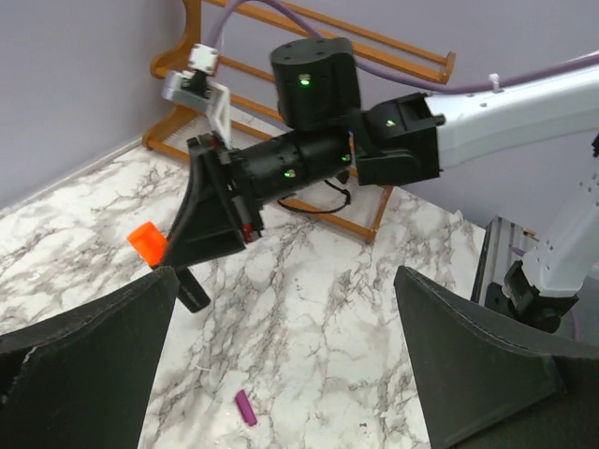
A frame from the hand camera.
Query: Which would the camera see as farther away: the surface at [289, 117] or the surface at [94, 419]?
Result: the surface at [289, 117]
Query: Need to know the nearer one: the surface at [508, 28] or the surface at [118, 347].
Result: the surface at [118, 347]
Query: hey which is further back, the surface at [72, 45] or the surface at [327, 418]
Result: the surface at [72, 45]
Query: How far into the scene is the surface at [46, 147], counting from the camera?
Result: 59.3 centimetres
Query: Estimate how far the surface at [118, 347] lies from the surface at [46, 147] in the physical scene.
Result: 63.5 centimetres
